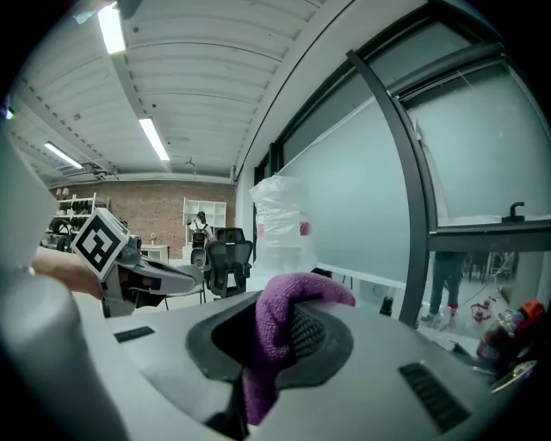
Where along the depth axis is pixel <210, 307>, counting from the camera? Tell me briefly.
Close to 7.1 centimetres.
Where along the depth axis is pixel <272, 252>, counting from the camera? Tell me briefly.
Close to 50.5 centimetres.
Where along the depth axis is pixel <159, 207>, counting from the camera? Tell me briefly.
Close to 269.4 centimetres.
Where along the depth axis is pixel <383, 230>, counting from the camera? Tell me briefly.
Close to 62.7 centimetres.
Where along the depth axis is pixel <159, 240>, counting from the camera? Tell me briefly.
Close to 267.0 centimetres.
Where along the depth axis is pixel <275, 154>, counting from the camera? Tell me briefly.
Close to 196.7 centimetres.
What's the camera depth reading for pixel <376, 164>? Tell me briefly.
64.0 centimetres or so.
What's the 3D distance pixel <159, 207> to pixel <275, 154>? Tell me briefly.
Straight line: 315.5 centimetres.
